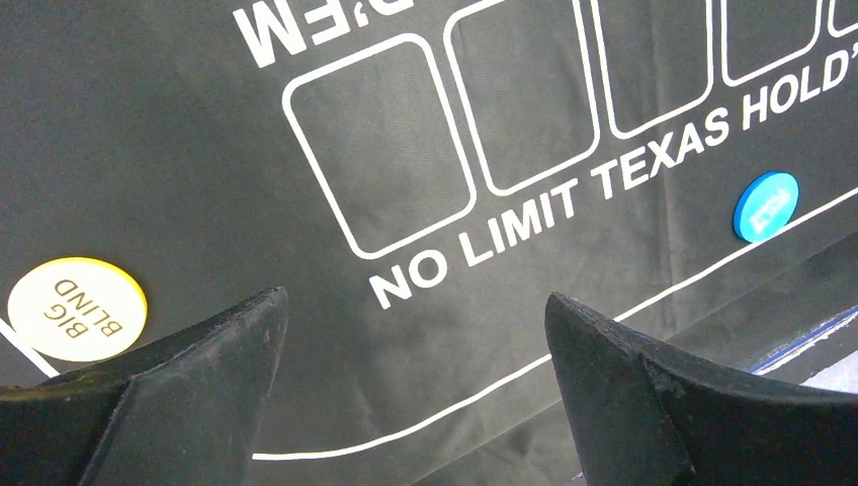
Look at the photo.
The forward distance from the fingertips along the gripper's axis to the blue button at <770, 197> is thirteen centimetres.
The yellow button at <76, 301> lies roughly fifteen centimetres from the fingertips.
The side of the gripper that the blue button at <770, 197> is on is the right.
